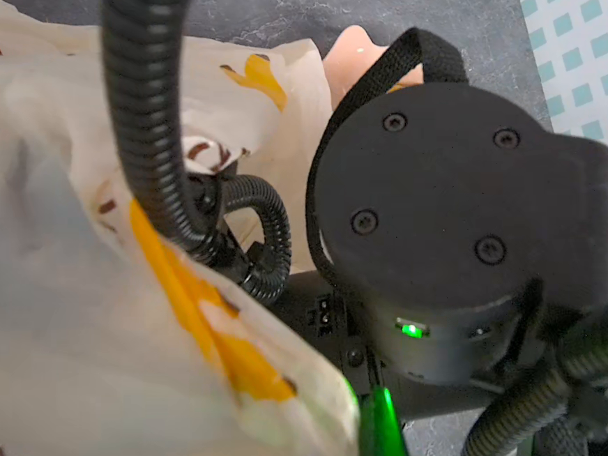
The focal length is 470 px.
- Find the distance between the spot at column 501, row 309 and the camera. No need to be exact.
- 9 cm
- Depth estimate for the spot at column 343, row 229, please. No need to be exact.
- 11 cm
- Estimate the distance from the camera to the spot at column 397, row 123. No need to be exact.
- 11 cm
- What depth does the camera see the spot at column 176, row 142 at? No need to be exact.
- 8 cm
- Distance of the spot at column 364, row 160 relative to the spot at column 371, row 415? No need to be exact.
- 5 cm
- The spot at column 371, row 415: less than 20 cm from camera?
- Yes
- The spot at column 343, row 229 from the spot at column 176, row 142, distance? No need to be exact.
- 4 cm
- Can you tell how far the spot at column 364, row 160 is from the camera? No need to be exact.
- 11 cm
